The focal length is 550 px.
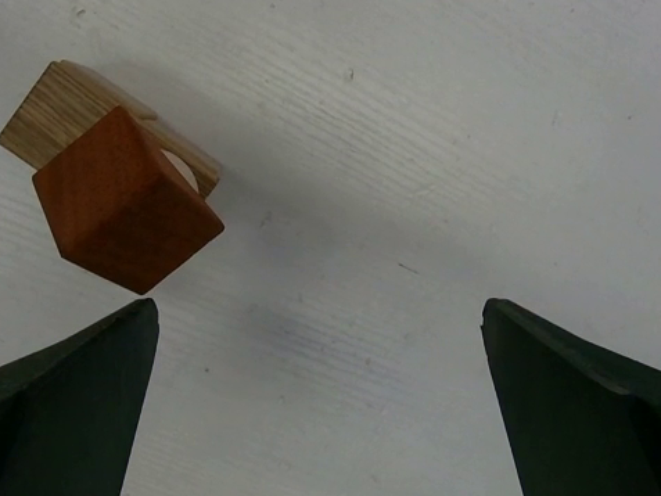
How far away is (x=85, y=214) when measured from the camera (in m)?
0.119

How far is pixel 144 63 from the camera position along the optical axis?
197 millimetres

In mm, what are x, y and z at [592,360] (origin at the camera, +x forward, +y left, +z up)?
(97, -46, -20)

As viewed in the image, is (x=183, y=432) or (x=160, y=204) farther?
(x=183, y=432)

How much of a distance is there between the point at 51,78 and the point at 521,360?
14.8 cm

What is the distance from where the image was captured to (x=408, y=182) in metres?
0.219

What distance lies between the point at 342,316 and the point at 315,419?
0.154ft

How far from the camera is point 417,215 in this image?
22.3 centimetres

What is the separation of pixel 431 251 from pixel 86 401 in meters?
0.154

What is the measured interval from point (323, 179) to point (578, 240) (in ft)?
0.373

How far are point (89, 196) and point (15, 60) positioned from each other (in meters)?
0.107

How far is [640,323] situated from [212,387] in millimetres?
192

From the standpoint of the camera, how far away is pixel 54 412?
91mm

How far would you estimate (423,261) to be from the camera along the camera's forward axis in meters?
0.227

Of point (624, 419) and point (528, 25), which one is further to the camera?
point (528, 25)

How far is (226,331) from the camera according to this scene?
0.222 m

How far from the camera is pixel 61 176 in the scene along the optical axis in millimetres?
126

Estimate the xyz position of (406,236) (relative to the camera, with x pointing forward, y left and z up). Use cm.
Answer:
(22.4, -3.1, 0.5)

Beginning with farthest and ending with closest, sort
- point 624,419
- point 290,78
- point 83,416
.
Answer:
point 290,78, point 83,416, point 624,419

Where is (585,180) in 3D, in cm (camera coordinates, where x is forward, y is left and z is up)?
(22.9, -10.8, 2.8)

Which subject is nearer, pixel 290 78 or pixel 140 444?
pixel 290 78

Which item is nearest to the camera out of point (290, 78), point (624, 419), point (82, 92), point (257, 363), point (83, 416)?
point (624, 419)

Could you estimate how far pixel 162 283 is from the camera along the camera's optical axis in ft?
0.702
